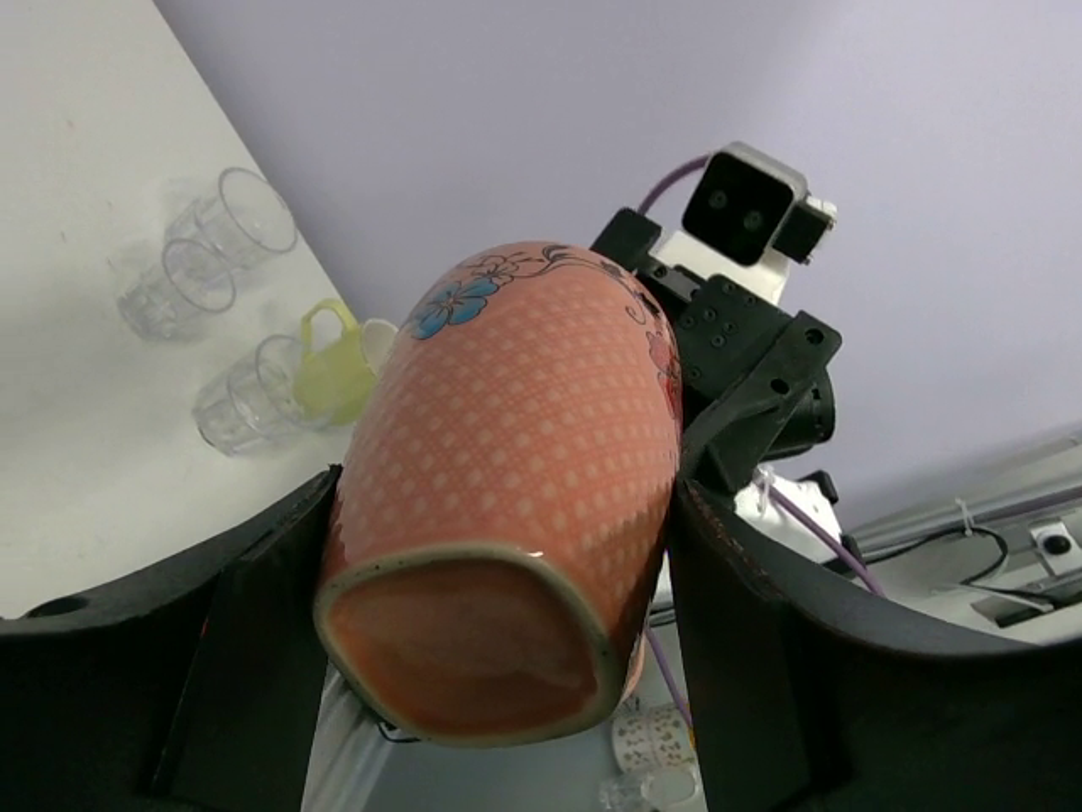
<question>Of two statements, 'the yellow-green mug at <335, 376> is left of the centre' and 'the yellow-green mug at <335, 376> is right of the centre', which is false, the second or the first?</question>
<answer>the second</answer>
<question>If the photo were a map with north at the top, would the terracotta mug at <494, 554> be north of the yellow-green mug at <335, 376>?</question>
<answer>no</answer>
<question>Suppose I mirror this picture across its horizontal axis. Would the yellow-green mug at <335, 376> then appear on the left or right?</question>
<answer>left</answer>
